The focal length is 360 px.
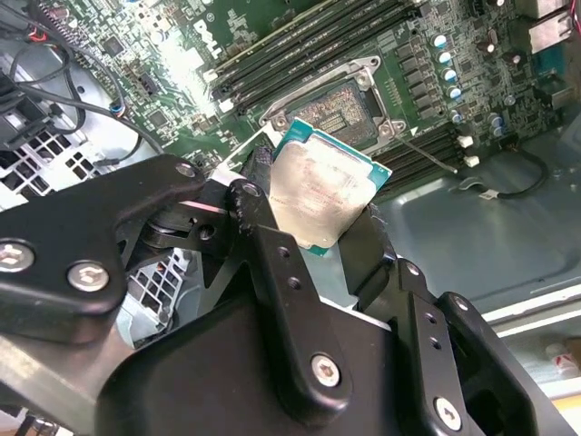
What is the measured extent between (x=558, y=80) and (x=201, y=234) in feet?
0.92

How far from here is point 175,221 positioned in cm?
10.1

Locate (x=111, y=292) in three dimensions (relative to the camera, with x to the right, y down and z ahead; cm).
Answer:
(-3.0, 1.3, 6.0)

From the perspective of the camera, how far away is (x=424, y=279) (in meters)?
0.12

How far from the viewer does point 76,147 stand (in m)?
0.31

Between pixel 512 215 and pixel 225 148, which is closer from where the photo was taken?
pixel 512 215

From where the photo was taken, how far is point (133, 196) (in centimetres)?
8.3

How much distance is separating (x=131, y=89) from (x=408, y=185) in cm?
24.3

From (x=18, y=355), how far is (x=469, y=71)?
0.994 ft

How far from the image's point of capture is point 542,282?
201 millimetres

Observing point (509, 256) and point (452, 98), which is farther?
point (452, 98)

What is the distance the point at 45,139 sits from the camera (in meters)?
0.29

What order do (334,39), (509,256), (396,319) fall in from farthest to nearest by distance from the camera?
(334,39), (509,256), (396,319)

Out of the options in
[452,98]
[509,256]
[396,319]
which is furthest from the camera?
[452,98]

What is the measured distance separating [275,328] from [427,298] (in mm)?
60

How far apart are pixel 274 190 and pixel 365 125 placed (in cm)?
17.0

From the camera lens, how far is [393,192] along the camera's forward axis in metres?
0.33

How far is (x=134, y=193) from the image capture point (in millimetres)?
85

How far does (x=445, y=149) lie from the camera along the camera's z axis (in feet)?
0.98

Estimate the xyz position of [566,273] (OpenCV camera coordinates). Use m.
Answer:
(0.155, 0.032, 0.199)

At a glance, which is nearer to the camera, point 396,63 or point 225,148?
point 396,63

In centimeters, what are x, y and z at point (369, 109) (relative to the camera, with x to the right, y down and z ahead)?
(6.3, -8.3, 28.1)
